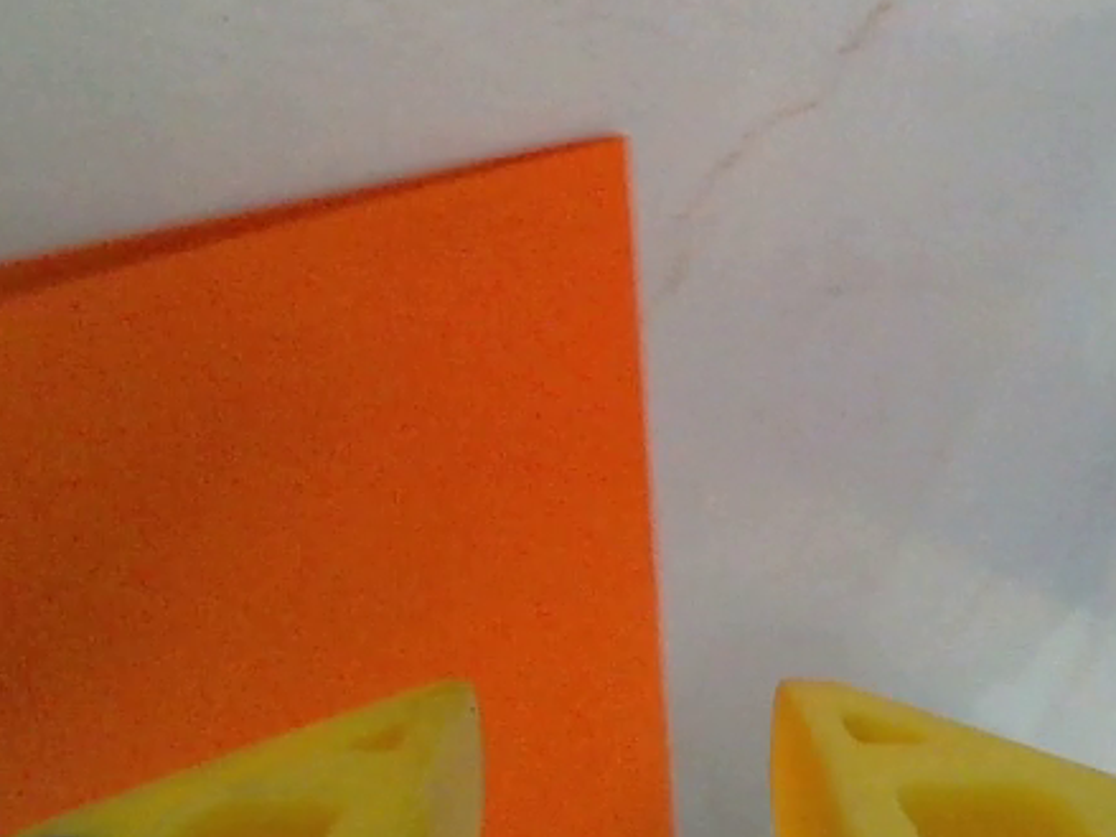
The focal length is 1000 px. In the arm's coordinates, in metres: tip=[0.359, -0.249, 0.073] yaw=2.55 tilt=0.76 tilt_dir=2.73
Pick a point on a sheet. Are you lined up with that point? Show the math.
Sheet: pixel (280, 517)
Where the gripper would land if lowered vertically: (345, 533)
Gap right in the image: about -0.008 m
Gap up in the image: about 0.005 m
Image right, in the arm's axes = (cos(yaw), sin(yaw)) = (cos(2.55), sin(2.55)) = (-0.830, 0.558)
Image up, in the arm's axes = (-sin(yaw), cos(yaw)) = (-0.558, -0.830)
Move = gap right * image right + gap up * image up = -0.008 * (-0.830, 0.558) + 0.005 * (-0.558, -0.830) = (0.004, -0.009) m
Target = tip + move = (0.359, -0.249) + (0.004, -0.009) = (0.363, -0.258) m
Distance to move = sqrt(0.004^2 + (-0.009)^2) = 0.010 m
Lined up (within 0.02 m)? 0.010 < 0.02, so yes
